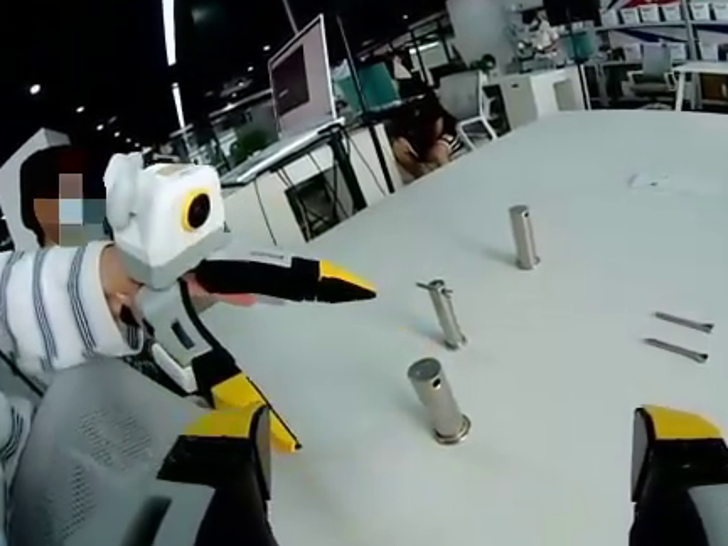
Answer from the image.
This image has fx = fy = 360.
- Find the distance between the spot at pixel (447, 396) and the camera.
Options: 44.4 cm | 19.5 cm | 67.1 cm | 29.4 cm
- 19.5 cm
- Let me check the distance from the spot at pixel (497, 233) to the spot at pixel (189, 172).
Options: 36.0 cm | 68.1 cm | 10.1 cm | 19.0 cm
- 36.0 cm
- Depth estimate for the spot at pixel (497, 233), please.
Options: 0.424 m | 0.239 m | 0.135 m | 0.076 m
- 0.424 m
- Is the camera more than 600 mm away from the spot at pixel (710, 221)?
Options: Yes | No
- No
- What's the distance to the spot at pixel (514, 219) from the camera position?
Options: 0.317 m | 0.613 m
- 0.317 m
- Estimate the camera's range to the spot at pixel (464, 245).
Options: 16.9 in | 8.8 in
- 16.9 in
